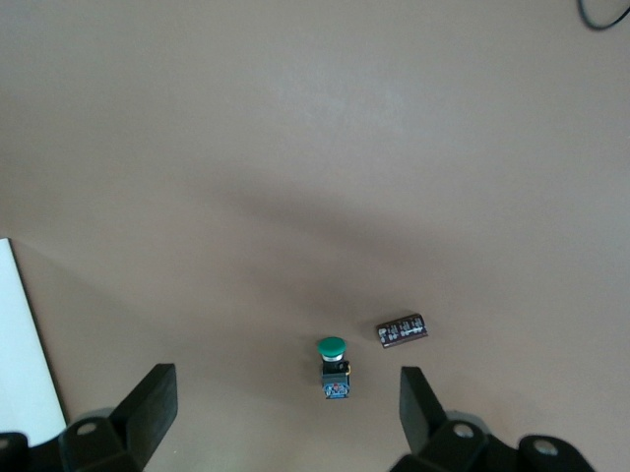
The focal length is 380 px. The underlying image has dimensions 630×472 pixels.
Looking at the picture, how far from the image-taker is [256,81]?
46.1 cm

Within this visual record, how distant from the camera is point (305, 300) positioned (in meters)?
0.52

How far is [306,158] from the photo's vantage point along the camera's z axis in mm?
478

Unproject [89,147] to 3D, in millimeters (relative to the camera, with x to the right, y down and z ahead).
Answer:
(-298, -118, 493)

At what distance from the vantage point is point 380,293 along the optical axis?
509 millimetres

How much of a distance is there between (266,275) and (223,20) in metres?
0.32

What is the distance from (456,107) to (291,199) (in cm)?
22.8

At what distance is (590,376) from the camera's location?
515mm

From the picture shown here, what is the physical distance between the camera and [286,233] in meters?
0.50

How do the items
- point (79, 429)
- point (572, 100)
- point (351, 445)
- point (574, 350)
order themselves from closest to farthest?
point (79, 429)
point (572, 100)
point (574, 350)
point (351, 445)

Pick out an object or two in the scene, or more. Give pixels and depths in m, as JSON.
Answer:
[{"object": "button", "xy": [333, 370], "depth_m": 0.511}]

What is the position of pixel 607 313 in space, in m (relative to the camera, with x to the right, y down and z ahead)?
(0.380, 0.099, 0.494)

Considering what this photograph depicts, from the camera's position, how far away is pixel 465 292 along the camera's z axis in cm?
50.1

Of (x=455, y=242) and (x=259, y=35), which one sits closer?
(x=259, y=35)

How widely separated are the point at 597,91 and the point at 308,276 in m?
0.41

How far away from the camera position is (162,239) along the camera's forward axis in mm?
514

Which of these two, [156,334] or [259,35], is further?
[156,334]

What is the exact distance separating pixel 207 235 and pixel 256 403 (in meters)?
0.26
